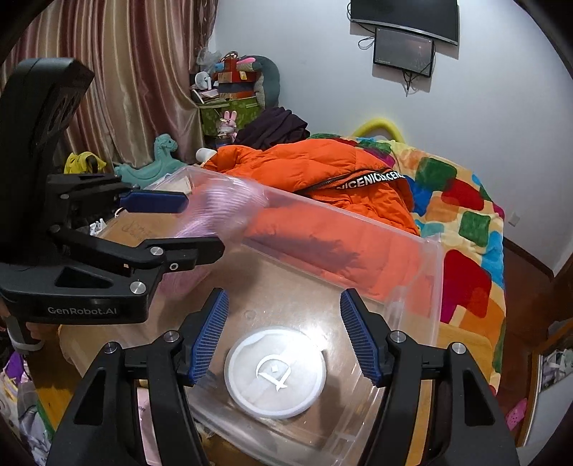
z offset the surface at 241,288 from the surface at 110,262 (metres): 0.121
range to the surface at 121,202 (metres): 0.128
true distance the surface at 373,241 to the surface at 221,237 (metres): 0.111
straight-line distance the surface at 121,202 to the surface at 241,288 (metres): 0.131
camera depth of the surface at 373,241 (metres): 0.158
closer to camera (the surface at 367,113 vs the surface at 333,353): surface at 333,353
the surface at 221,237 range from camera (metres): 0.148
